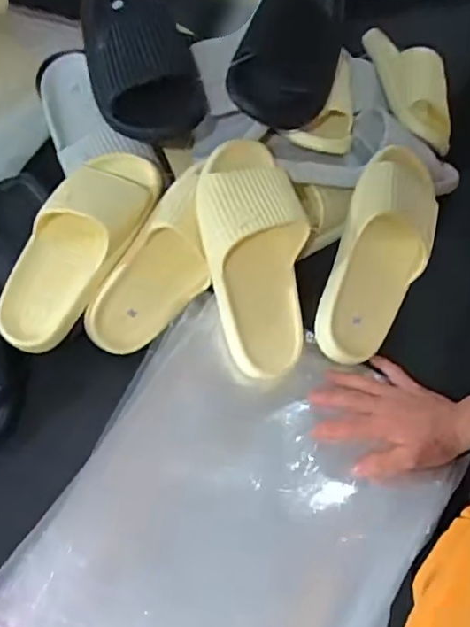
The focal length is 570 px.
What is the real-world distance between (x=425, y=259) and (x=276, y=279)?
0.158m

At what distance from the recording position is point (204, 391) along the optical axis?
573 millimetres

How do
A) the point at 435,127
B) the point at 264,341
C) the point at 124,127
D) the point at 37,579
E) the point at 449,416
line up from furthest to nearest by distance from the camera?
the point at 435,127, the point at 124,127, the point at 264,341, the point at 449,416, the point at 37,579

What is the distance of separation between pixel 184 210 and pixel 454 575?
0.427 m

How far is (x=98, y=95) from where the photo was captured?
681mm

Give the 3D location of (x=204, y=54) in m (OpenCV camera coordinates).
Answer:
(-0.036, -0.310, 0.694)

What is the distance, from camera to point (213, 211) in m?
0.583

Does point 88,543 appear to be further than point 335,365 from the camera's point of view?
No

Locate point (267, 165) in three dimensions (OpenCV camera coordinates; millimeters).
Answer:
(36, -163, 631)

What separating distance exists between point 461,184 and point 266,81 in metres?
0.271

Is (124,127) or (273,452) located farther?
(124,127)

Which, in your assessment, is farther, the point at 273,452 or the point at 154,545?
the point at 273,452

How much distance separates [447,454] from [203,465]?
22.8 cm

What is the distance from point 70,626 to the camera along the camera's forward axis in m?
0.457

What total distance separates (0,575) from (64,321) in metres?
0.250

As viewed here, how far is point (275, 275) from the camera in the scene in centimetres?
60.6

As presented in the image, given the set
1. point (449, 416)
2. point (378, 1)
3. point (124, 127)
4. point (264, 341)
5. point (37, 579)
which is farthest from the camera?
point (378, 1)

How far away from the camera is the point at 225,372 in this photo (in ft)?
1.930

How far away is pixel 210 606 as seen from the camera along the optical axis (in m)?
0.468

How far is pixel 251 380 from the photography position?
58.5 centimetres

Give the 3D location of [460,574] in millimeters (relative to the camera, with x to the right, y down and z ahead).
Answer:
(110, 127, 273)

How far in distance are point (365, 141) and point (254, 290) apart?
0.765 feet

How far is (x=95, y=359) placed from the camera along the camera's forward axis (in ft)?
2.039
